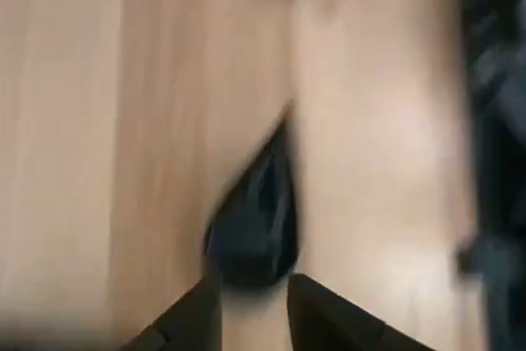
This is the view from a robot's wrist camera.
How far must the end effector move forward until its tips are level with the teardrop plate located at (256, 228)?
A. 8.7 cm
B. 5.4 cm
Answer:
A
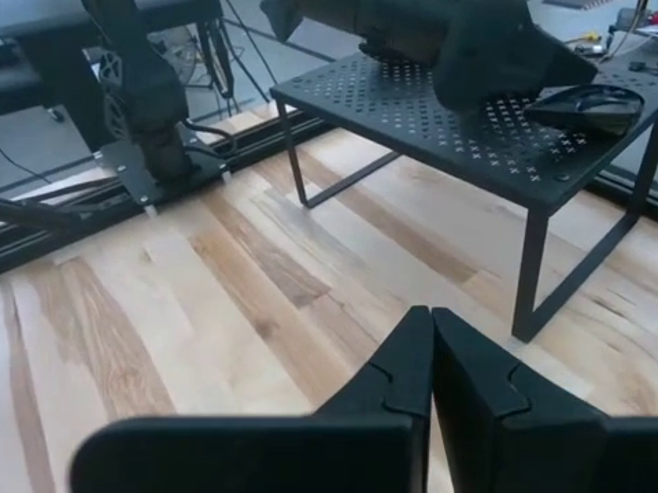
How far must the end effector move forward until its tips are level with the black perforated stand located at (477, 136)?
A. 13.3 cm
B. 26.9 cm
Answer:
B
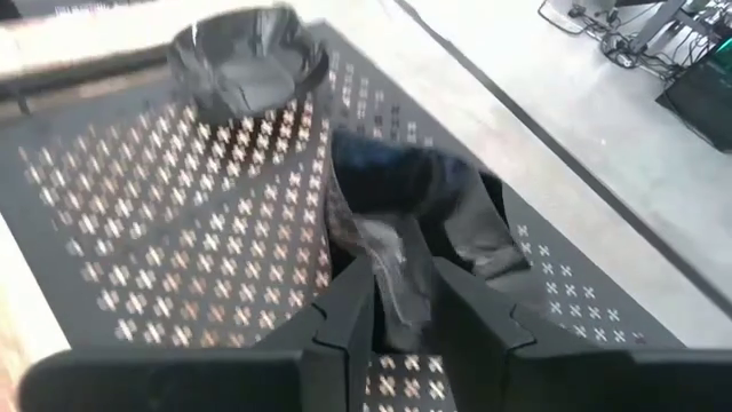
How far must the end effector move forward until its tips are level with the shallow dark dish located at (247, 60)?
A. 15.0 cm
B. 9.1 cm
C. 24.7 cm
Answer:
A
